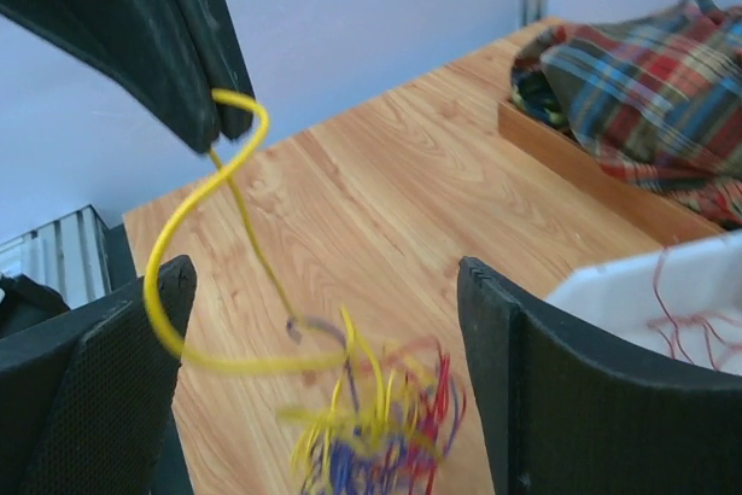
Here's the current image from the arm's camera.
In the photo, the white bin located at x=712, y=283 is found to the right of the gripper.
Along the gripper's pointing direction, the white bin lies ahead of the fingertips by 0.120 m.
